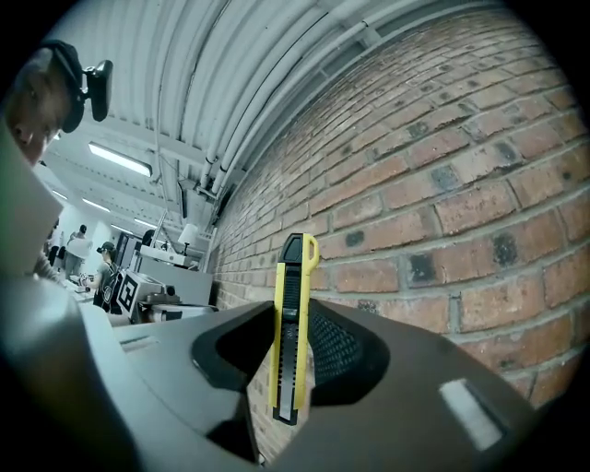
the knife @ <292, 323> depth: 3.9 in.
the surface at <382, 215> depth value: 8.1 in.
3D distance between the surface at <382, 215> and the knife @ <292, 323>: 8.1 in.
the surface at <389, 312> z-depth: 6.1 in.
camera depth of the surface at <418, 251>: 5.9 in.
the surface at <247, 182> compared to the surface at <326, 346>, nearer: The surface at <326, 346>.
